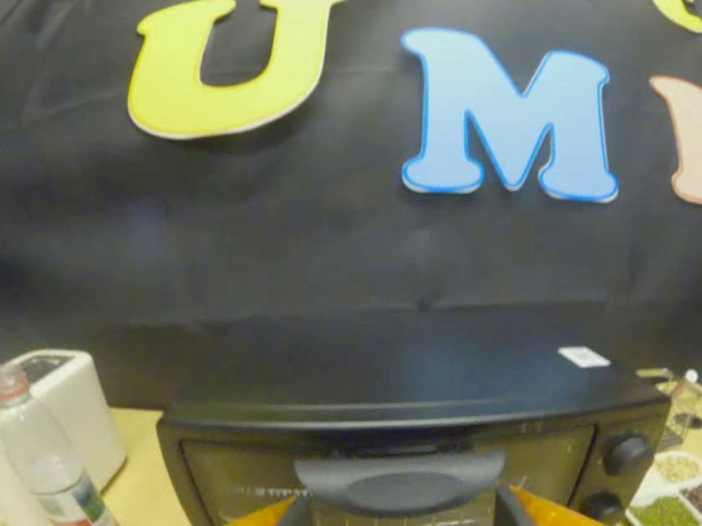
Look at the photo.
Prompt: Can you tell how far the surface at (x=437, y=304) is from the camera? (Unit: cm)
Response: 55.3 cm or so.

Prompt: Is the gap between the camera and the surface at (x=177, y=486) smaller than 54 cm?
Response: Yep

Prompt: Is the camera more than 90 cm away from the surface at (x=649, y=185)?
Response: Nope

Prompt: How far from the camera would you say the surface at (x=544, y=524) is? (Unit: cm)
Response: I'd say 9.3 cm.

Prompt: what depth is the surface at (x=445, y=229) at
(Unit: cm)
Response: Close to 54.5 cm.

